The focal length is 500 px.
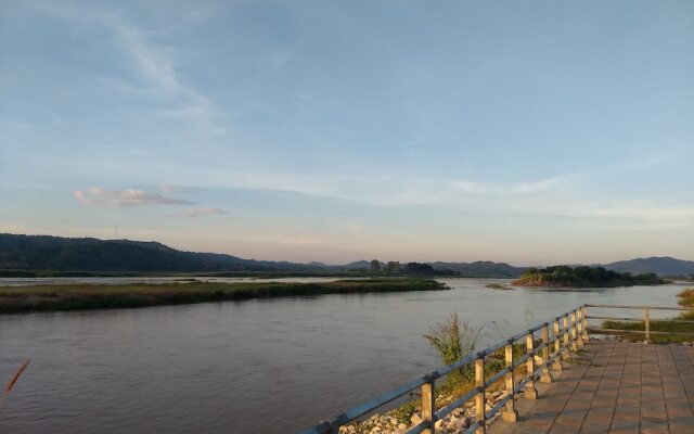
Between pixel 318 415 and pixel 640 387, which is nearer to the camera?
pixel 640 387

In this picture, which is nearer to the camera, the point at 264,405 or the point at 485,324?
the point at 264,405

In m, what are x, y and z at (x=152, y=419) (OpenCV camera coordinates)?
(-5.82, 6.05, 14.91)

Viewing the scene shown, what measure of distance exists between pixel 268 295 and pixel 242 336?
36465 millimetres

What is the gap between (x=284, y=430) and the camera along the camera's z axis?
1381cm

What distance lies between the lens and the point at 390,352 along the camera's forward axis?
25.5 metres

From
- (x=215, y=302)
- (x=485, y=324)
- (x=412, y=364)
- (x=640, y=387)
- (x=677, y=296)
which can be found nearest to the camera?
(x=640, y=387)

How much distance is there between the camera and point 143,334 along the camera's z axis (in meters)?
30.7

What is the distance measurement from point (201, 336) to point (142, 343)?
3576 mm

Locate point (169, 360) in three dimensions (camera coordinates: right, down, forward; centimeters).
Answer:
(-822, 666, 2311)

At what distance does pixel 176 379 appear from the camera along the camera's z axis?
19.7 metres

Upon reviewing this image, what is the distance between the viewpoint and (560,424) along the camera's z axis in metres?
7.76

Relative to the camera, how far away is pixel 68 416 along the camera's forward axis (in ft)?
50.2

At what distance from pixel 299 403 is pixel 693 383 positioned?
10891 millimetres

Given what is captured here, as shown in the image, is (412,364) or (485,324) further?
(485,324)

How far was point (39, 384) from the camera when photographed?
18.9 meters

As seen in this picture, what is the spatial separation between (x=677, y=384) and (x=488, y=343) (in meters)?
15.9

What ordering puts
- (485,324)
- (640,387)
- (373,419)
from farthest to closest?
(485,324) → (373,419) → (640,387)

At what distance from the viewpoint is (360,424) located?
13438 mm

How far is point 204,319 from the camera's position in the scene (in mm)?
39156

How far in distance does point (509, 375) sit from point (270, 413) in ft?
30.5

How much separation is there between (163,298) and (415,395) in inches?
1683

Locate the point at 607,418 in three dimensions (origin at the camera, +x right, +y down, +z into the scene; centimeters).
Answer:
(426, 328, 814)
